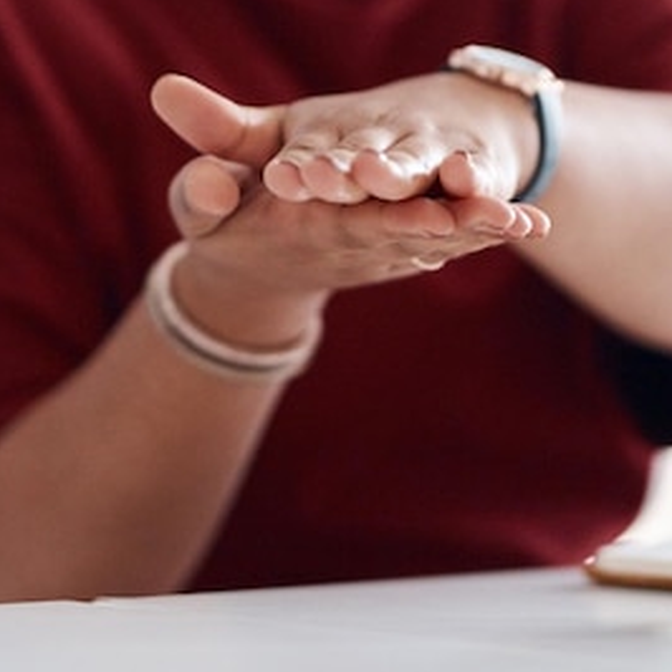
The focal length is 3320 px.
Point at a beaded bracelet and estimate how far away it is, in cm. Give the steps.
Position in the image: (213, 344)
Endpoints: (145, 291), (294, 375)
Apparent size = √((294 - 145)² + (375 - 291)²) = 171 px
Real size ≈ 6.5 cm
Distance from the camera = focal length · real size / apparent size = 3320 · 6.5 / 171 = 126.2 cm
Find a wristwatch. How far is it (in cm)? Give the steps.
Position in the image: (529, 87)
Endpoints: (491, 46), (557, 165)
Apparent size = √((557 - 491)² + (165 - 46)²) = 136 px
Real size ≈ 5.0 cm
Distance from the camera = focal length · real size / apparent size = 3320 · 5.0 / 136 = 122.1 cm
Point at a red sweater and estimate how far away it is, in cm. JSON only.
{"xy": [82, 170], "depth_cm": 149.4}
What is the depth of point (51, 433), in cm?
134.7
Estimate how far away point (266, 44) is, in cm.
158.6
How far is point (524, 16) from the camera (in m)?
1.611
